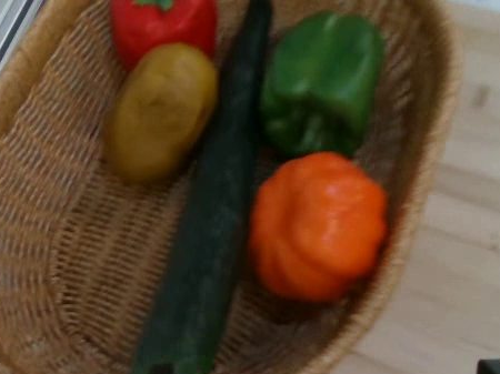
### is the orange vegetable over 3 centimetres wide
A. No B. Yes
B

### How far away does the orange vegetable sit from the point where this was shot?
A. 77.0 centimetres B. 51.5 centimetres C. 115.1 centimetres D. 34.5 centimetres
D

